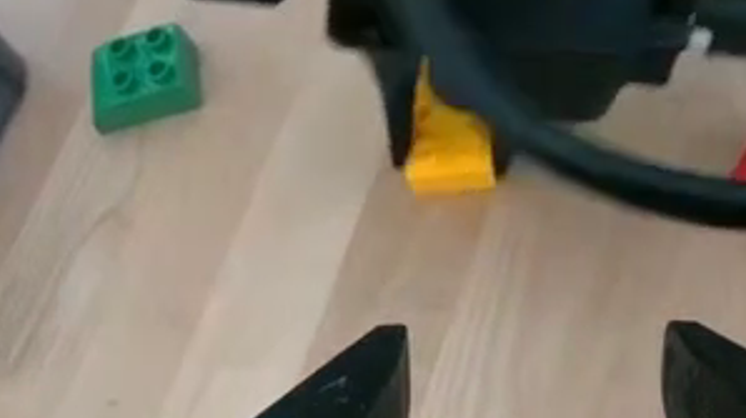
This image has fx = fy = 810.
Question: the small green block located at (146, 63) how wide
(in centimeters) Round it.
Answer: 4 cm.

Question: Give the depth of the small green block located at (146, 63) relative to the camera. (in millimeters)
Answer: 329 mm.

